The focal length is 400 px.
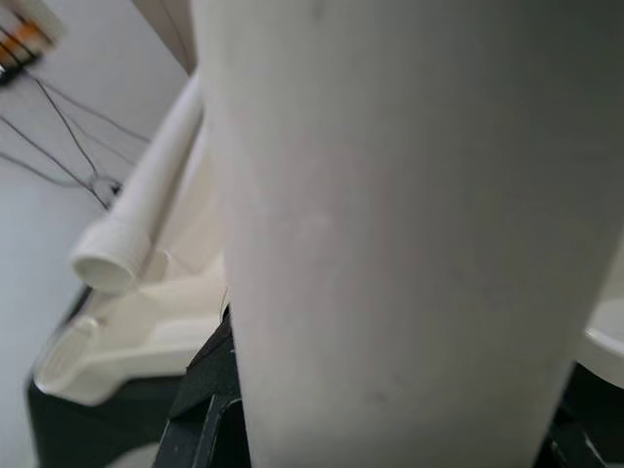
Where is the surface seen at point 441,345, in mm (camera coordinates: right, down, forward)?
(17, 15, 52)

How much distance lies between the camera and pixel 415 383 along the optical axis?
5.4 cm

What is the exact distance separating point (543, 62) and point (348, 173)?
0.02 metres

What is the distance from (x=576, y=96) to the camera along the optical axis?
40mm

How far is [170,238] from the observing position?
0.32 metres

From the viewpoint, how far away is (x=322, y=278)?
50mm

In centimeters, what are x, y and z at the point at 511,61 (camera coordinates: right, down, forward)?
(2.0, -1.7, 3.9)

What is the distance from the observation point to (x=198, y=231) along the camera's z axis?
31.6 cm

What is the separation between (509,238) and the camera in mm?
45

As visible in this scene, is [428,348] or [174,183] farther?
[174,183]

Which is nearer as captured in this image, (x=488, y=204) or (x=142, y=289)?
(x=488, y=204)

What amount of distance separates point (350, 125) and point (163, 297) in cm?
26.0

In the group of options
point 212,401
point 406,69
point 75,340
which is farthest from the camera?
point 75,340

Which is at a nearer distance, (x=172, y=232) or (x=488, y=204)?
(x=488, y=204)

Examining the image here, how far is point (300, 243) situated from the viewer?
0.05 m

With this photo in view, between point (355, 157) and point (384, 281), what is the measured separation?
0.051ft

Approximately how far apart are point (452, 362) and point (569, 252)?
0.02 m

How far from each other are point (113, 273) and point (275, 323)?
273 millimetres

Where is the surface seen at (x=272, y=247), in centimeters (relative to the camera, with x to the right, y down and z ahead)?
(-0.5, 0.2, 5.1)

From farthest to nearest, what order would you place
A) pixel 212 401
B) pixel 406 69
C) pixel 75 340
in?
pixel 75 340, pixel 212 401, pixel 406 69

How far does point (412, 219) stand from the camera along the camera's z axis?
0.04m

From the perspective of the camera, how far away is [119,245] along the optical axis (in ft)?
0.98
